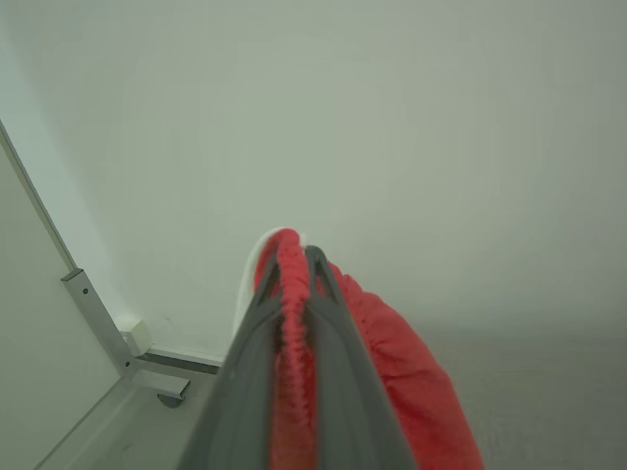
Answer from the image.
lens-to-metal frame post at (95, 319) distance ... 63.7cm
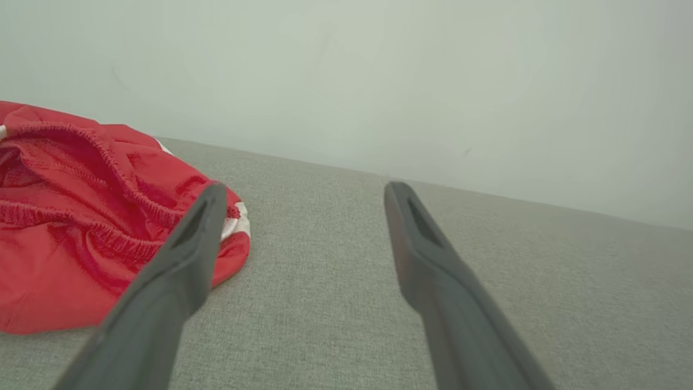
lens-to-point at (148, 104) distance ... 58.8cm
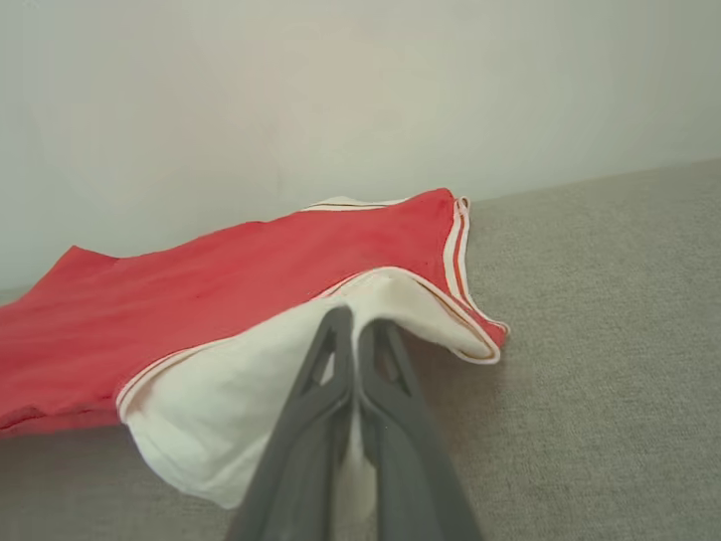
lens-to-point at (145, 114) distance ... 54.7cm
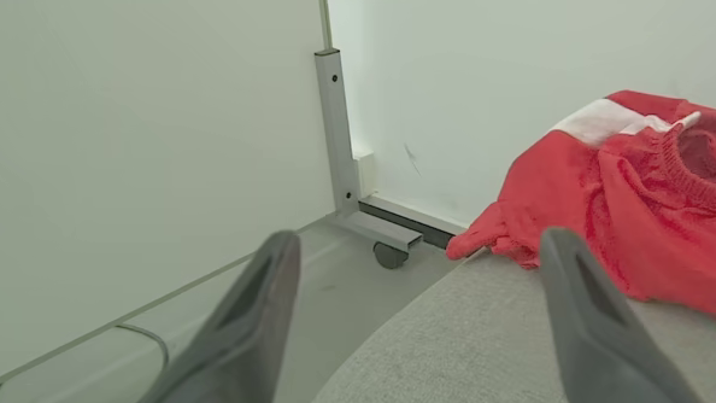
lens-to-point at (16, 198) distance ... 67.2cm
